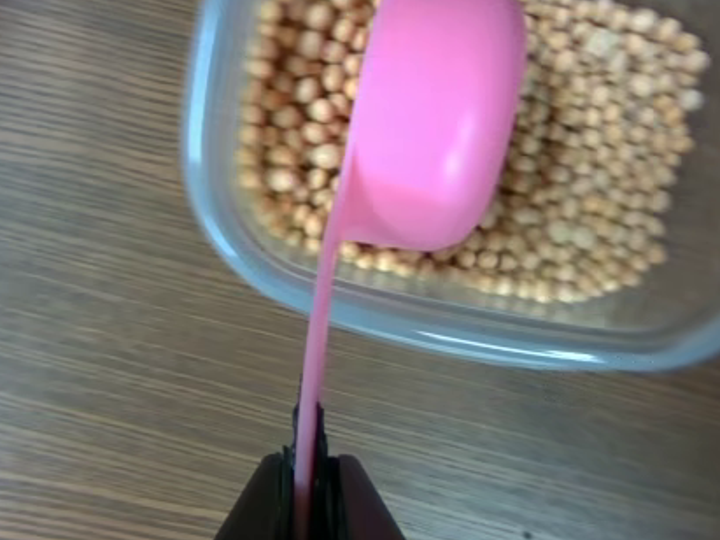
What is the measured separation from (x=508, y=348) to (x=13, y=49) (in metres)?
0.186

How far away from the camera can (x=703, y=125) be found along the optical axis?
181 mm

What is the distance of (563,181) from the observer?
18.7 cm

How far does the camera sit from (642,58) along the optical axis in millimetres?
181

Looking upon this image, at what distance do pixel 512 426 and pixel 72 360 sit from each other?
174 millimetres

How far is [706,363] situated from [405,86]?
7.67 inches

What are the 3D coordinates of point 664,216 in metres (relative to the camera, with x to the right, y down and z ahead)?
(0.096, -0.017, 0.188)

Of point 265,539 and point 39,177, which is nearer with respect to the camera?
point 265,539

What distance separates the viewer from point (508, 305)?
6.56 inches

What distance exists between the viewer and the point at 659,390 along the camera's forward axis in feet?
0.793

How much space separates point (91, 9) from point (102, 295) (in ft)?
0.326

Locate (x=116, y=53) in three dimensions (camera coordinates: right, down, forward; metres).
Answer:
(-0.084, -0.075, 0.190)

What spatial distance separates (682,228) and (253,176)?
0.132 m

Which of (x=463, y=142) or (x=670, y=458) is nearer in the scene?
(x=463, y=142)

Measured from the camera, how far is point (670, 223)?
18.6 cm

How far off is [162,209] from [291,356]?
0.073m

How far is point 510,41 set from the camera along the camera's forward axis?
12.9 centimetres

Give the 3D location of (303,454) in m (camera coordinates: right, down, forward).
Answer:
(-0.008, 0.027, 0.083)

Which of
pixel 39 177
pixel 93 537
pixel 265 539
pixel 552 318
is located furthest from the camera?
pixel 93 537

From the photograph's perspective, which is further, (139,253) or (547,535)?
(547,535)

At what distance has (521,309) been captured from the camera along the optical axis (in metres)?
0.166

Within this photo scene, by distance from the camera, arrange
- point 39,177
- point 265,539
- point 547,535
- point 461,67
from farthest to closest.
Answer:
1. point 547,535
2. point 39,177
3. point 461,67
4. point 265,539

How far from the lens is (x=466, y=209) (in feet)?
0.435
